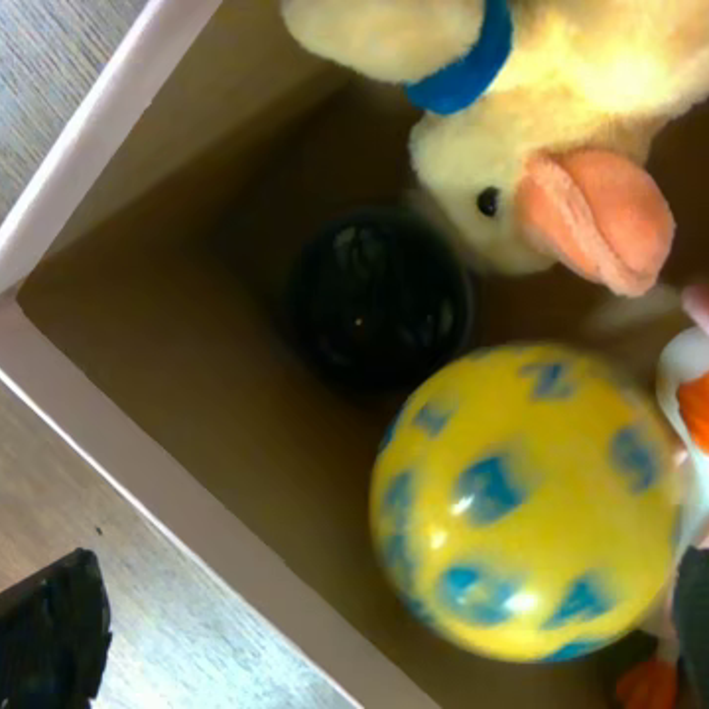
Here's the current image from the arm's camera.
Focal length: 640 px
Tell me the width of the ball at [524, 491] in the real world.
I'd say 6.4 centimeters.
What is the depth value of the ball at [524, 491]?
12.1 centimeters, roughly.
